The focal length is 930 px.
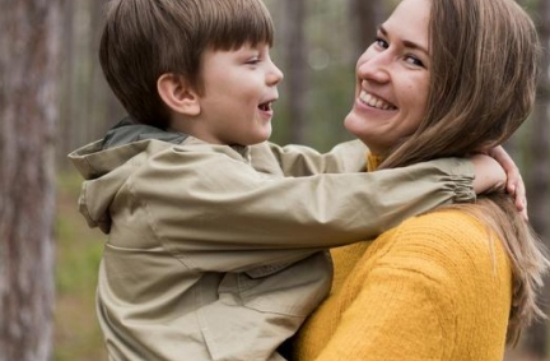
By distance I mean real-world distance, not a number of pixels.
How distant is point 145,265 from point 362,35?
20.4 ft

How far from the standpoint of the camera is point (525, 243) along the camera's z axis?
1.80 meters

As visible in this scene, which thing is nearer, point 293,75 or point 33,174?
point 33,174

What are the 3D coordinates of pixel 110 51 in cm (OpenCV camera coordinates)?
(-35, -27, 200)

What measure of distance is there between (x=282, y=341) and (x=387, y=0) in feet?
62.7

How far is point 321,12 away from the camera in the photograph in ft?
109

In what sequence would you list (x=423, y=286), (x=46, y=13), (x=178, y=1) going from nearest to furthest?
1. (x=423, y=286)
2. (x=178, y=1)
3. (x=46, y=13)

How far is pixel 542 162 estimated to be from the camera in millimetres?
11589

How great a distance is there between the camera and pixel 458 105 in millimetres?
1803

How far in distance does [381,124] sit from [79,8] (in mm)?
34096

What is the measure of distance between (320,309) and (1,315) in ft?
8.09

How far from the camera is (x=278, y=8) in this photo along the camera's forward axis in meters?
36.7

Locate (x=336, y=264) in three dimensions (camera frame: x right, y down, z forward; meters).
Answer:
(0.13, 0.17, 1.94)

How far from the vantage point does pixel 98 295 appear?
1.94 m

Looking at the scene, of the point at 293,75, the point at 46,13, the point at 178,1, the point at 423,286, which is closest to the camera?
the point at 423,286

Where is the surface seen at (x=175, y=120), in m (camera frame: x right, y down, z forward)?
(-0.21, -0.13, 2.01)

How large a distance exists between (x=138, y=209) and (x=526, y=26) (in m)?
0.85

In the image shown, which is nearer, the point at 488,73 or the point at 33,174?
the point at 488,73

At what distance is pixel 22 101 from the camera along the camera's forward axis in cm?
387

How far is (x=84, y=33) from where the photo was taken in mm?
36136

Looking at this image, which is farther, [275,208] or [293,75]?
[293,75]

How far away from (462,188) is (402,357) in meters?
0.38

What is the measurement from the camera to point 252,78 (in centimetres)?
195
